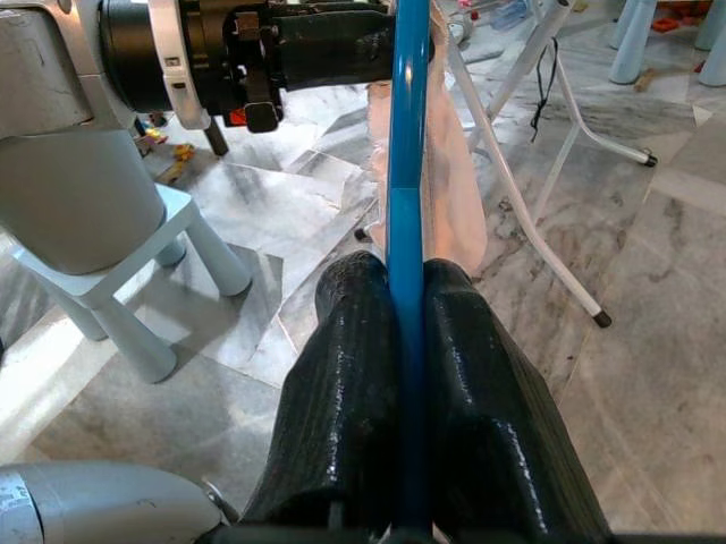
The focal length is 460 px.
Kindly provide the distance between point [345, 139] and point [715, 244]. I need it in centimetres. 106.9cm
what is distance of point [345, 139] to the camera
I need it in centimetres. 154.5cm
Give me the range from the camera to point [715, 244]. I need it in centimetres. 103.6cm
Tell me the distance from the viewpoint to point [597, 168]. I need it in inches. 49.7in
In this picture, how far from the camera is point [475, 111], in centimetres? 84.6cm
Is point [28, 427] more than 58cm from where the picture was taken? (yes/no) yes
